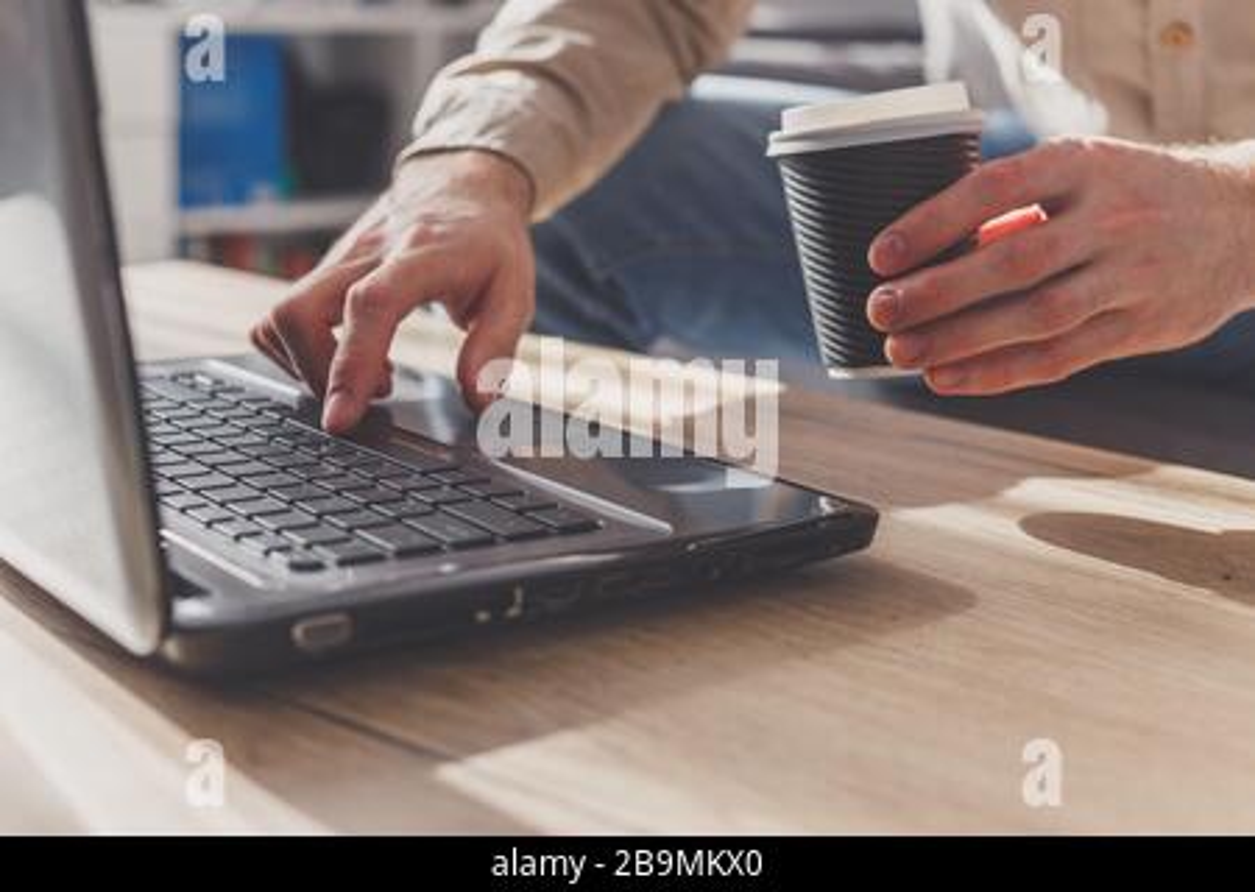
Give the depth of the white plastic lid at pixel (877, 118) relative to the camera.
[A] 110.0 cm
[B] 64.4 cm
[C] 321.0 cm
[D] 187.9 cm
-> A
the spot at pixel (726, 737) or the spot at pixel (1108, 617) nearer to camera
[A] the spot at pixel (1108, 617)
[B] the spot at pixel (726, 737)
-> B
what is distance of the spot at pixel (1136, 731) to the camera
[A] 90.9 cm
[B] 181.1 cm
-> A
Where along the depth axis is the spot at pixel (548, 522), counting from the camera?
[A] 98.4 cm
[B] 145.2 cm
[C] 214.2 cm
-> A
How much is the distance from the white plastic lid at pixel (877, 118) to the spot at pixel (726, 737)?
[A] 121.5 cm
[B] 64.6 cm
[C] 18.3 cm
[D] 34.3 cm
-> D
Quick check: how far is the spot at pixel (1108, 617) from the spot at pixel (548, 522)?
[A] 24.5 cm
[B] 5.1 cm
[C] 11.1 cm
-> A
